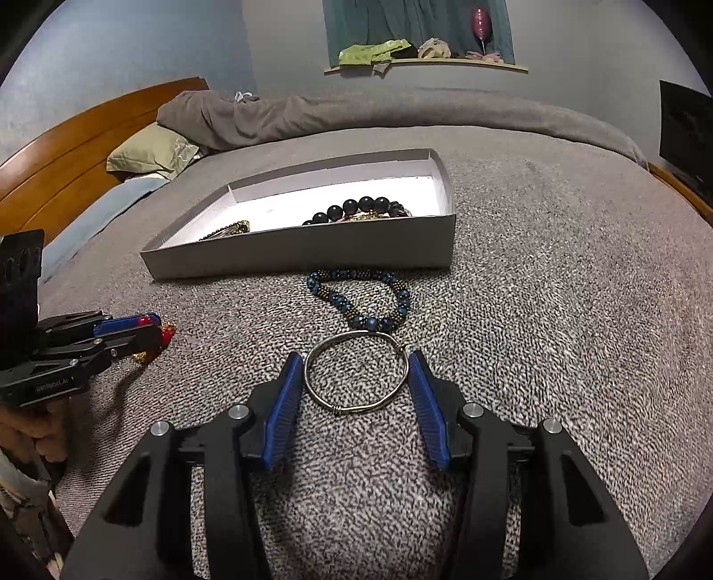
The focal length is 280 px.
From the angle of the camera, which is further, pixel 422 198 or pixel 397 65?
pixel 397 65

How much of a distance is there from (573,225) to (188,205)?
61.1 cm

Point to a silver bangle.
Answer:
(355, 375)

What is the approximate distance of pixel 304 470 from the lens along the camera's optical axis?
0.092m

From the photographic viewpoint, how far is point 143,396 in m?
0.131

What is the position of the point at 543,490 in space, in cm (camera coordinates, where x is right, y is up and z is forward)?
(5.0, -5.1, 4.3)

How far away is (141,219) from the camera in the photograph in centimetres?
50.2

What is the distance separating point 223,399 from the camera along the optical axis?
0.118m

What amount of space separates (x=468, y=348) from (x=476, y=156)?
0.379 m

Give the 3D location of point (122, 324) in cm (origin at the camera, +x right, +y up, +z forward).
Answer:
(-17.3, -2.4, 15.2)

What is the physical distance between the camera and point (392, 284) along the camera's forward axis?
0.167 metres

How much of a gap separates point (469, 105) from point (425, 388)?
0.798m

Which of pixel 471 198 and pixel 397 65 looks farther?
pixel 397 65

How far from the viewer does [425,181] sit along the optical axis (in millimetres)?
288

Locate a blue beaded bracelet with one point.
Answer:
[361, 297]

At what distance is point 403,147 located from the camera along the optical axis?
18.68 inches

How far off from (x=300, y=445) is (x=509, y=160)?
1.485ft

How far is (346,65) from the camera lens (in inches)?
63.72

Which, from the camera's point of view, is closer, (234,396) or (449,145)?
(234,396)
